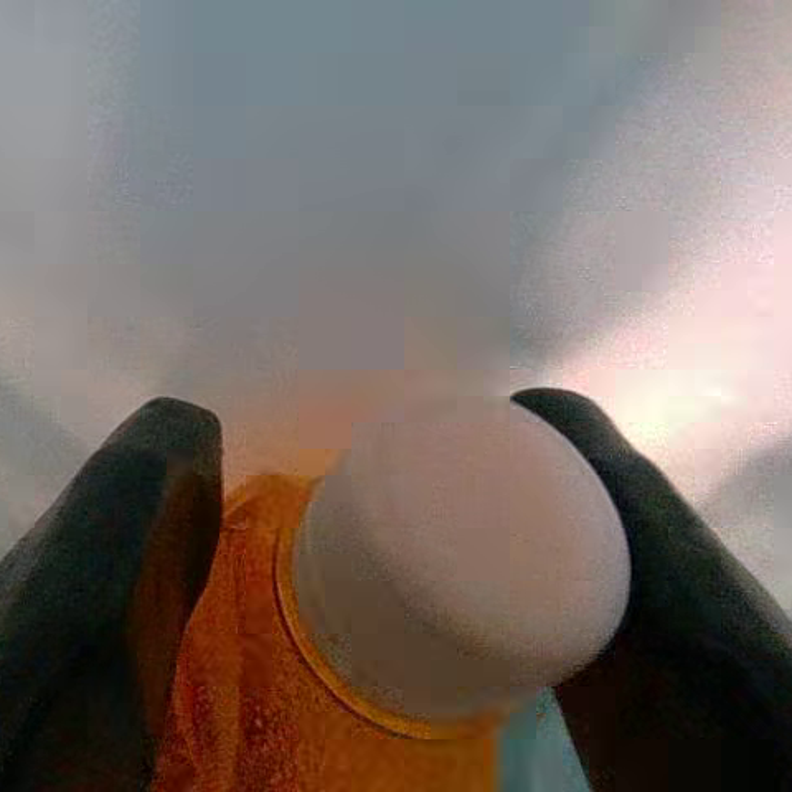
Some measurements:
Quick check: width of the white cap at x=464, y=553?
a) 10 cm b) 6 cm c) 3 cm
c
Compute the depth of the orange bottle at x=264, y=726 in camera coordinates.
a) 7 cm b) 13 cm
a
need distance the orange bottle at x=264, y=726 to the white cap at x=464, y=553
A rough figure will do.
3 cm
